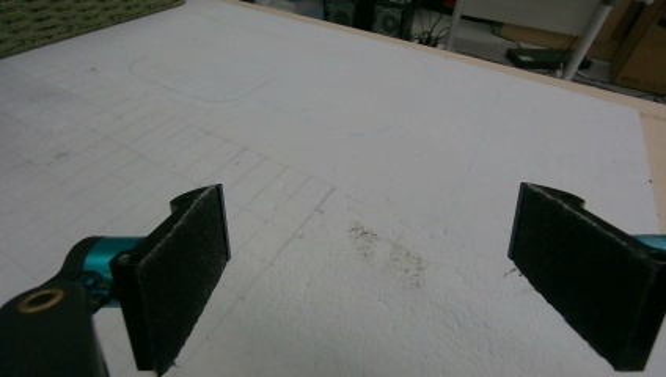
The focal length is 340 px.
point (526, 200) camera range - 86 mm.
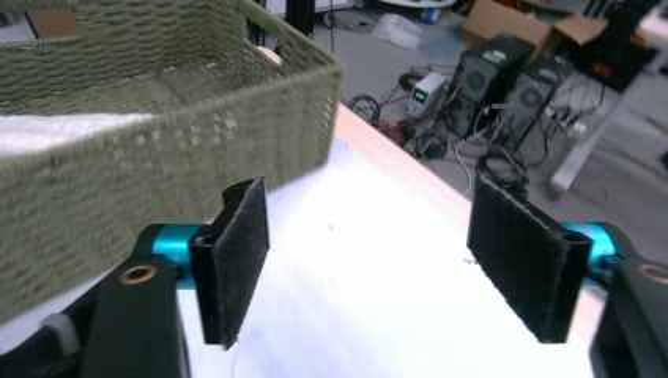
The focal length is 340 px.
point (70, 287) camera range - 247 mm.
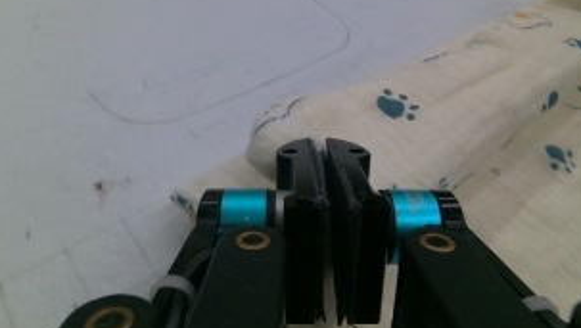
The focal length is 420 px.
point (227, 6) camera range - 240 mm.
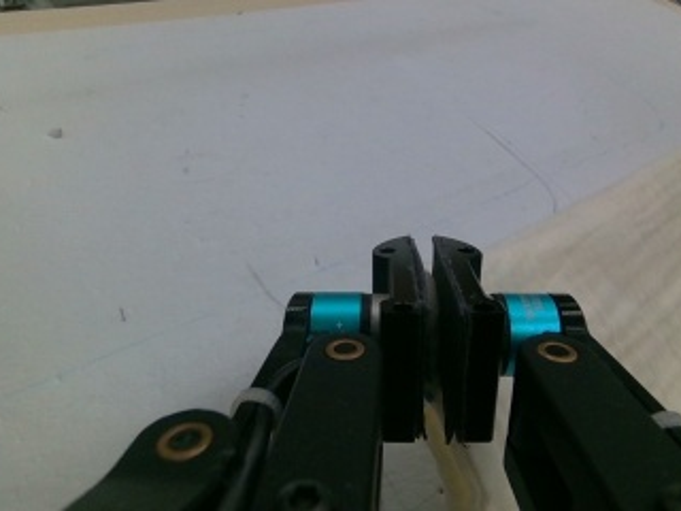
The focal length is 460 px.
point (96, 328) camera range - 148 mm.
